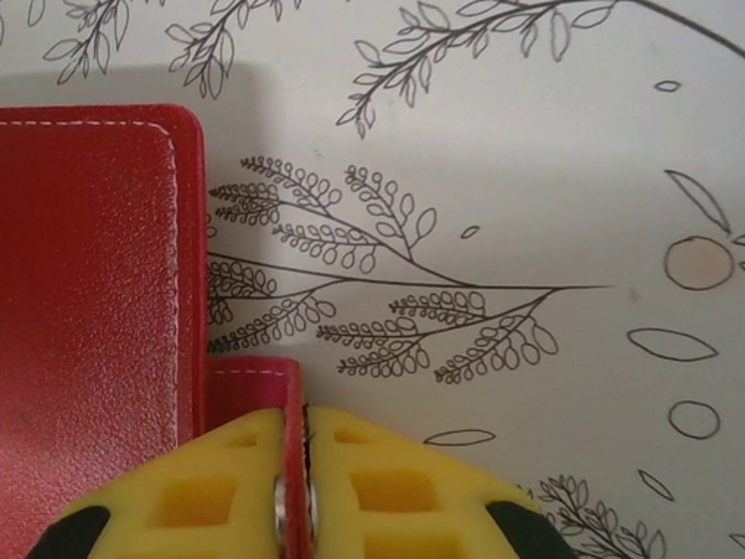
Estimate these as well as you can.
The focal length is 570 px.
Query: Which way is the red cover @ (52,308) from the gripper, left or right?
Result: Left, I think.
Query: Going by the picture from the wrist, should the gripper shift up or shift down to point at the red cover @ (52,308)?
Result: Nudge it up.
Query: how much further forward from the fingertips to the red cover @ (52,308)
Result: 0.009 meters ahead.
